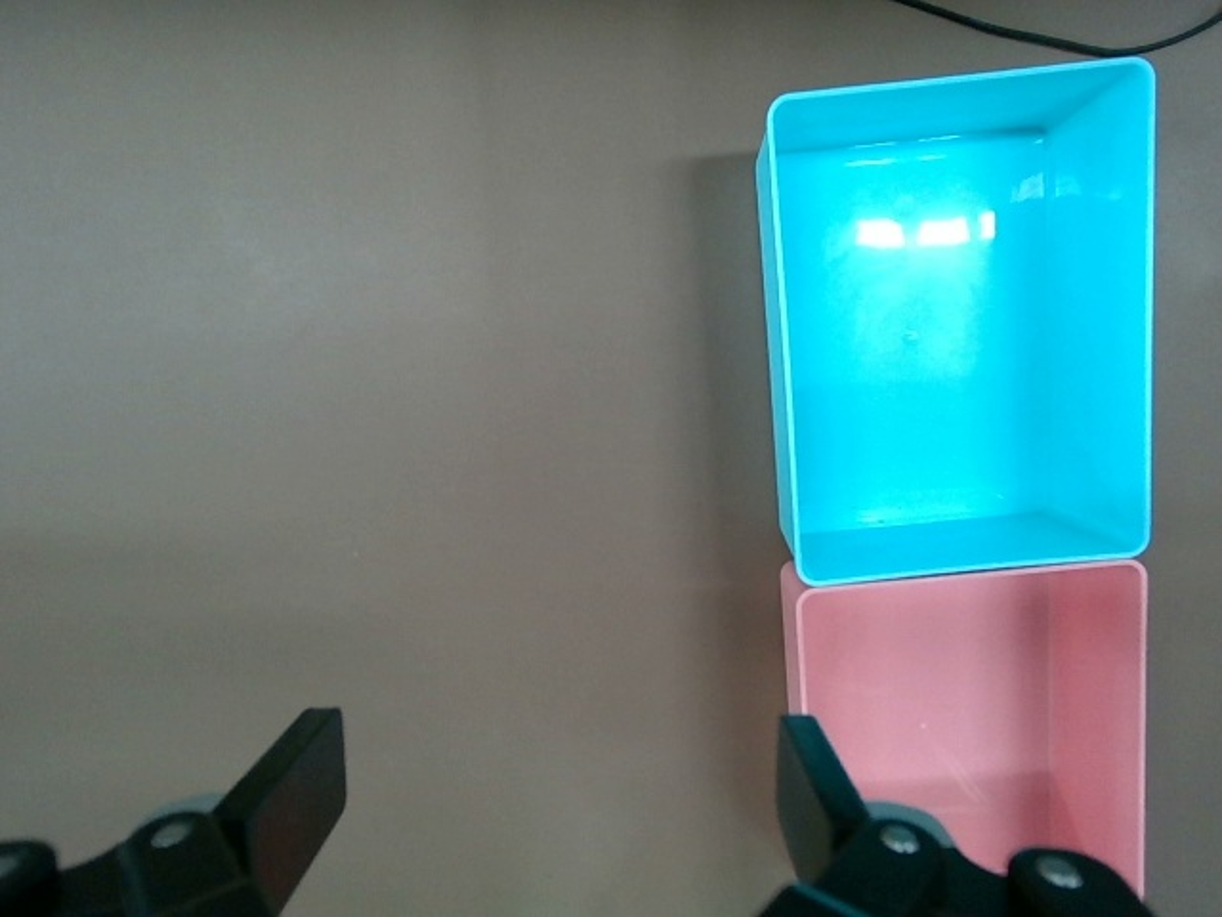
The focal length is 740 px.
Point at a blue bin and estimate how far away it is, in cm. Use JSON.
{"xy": [957, 224], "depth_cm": 56.9}
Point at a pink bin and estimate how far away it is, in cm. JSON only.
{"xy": [978, 698], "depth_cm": 62.3}
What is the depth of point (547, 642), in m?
0.620
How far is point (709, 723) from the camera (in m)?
0.629
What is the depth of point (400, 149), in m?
0.564
